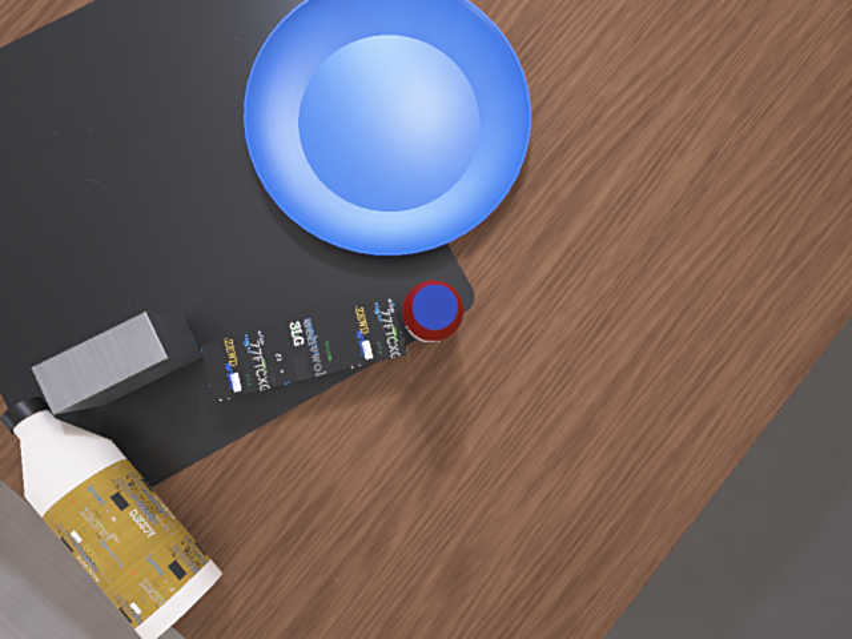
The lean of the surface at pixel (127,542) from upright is 61 deg.
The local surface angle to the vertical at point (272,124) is 71 deg.
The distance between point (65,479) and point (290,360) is 0.183 meters.
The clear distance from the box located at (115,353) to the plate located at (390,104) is 0.129 meters.
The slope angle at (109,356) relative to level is 0 deg.
